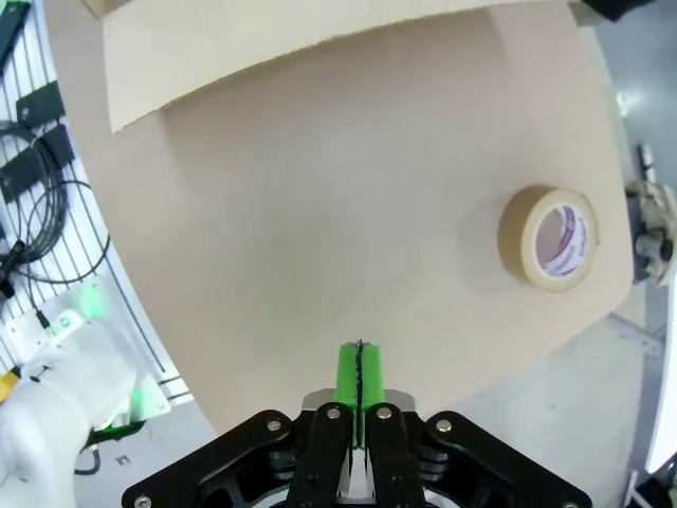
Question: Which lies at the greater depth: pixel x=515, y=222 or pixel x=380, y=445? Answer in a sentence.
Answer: Pixel x=515, y=222 is deeper.

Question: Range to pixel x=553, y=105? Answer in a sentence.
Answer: I'd estimate 371 millimetres.

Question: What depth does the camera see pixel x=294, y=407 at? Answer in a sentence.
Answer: I'd estimate 412 millimetres.

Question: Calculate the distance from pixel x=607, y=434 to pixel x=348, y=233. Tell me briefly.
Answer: About 2390 millimetres.

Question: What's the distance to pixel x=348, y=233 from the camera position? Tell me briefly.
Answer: Maybe 376 millimetres.

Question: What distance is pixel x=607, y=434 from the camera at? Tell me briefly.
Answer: 1763 millimetres or so.

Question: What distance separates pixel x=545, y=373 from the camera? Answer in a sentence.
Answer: It's 1535 millimetres away.

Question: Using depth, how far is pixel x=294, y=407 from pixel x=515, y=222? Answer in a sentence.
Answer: My estimate is 314 millimetres.

